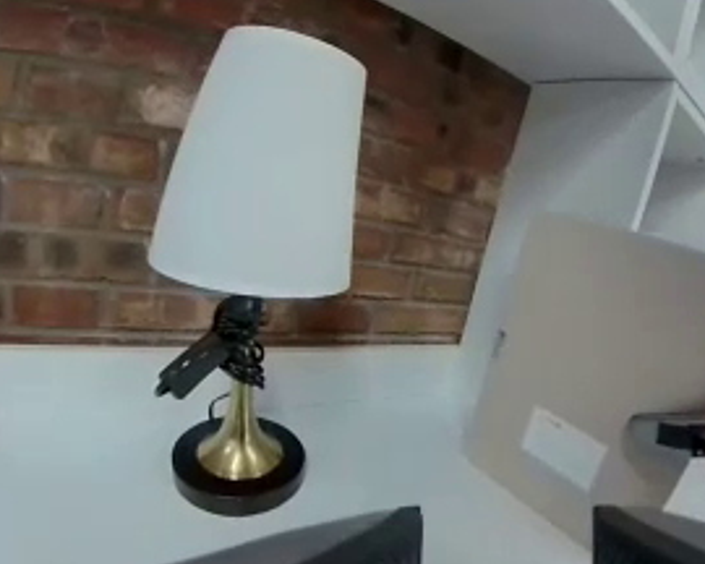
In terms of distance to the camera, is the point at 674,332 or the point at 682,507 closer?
the point at 674,332

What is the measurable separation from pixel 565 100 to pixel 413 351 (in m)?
0.416

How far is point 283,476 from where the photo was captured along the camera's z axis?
1.221 ft

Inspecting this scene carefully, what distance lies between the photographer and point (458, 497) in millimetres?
387

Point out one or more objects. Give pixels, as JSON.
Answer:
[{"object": "brick wall", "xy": [43, 95]}]

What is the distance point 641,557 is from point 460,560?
1.044 ft

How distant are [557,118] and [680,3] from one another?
211mm

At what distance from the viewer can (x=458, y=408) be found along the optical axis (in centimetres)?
57.4

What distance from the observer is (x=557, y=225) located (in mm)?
369

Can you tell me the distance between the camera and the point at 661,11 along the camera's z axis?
304mm

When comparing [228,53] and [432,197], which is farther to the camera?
[432,197]

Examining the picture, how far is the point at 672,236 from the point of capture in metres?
0.511

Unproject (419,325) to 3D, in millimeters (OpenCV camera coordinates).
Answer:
(110, 73, 667)

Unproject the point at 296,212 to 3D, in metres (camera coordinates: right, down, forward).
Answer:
(-0.038, -0.046, 0.275)

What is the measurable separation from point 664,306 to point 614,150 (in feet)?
0.705

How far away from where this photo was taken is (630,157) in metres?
0.355

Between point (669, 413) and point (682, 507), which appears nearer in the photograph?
point (669, 413)

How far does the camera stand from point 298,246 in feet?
0.915
